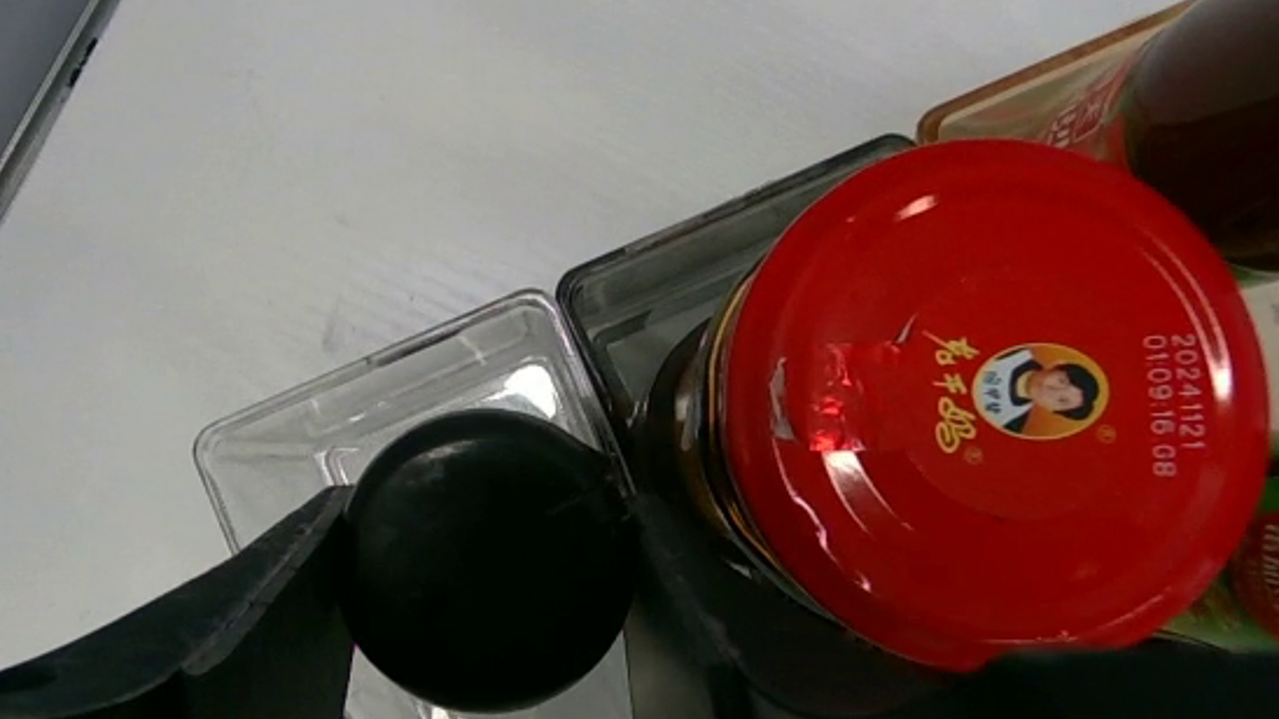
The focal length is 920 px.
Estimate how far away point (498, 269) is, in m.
0.252
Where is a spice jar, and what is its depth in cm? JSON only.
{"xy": [969, 414], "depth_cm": 10.7}
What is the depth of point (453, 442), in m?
0.129
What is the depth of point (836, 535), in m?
0.107
